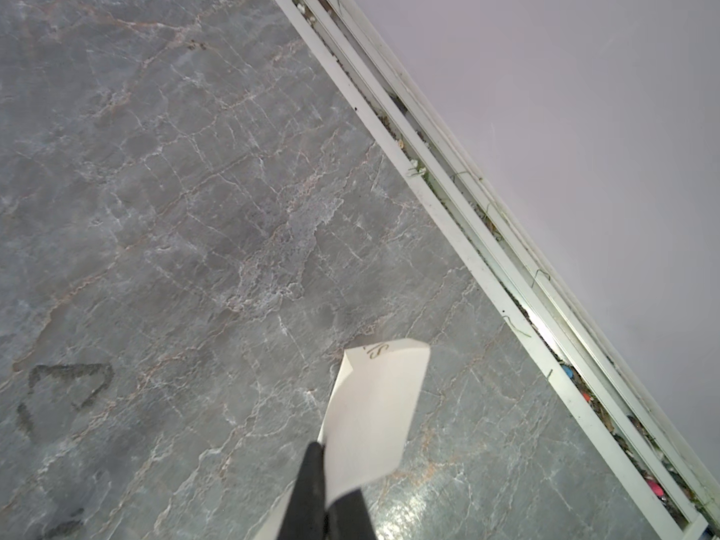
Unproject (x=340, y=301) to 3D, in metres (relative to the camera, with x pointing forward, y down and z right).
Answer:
(0.211, 0.018, -0.013)

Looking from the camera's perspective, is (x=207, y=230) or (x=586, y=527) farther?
(x=586, y=527)

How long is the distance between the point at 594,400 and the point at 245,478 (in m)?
0.244

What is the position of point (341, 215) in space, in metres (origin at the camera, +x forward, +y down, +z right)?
(0.220, -0.033, -0.013)

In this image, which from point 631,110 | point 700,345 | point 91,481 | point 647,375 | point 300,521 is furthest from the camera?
point 647,375

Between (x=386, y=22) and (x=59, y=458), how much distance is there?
1.119 ft

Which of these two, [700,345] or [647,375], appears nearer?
[700,345]

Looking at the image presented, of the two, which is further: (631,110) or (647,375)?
(647,375)

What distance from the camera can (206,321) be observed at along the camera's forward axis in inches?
7.44

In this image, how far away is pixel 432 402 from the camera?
214 mm

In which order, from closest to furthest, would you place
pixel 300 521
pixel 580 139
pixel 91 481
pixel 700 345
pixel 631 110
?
pixel 300 521 < pixel 91 481 < pixel 631 110 < pixel 580 139 < pixel 700 345

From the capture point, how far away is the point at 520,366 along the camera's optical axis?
232 millimetres

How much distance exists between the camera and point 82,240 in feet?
0.589

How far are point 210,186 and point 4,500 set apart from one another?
0.186 m

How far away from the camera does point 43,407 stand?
0.162m

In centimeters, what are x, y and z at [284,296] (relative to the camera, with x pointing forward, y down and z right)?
(20.3, 1.5, -4.7)

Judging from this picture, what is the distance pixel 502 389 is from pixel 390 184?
0.144 meters

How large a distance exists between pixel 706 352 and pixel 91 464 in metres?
0.365

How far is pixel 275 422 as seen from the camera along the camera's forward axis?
0.622 feet

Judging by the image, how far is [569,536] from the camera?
22.0 centimetres

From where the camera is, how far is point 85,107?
0.631 ft

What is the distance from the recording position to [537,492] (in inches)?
8.66

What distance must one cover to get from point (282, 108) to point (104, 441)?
0.700ft
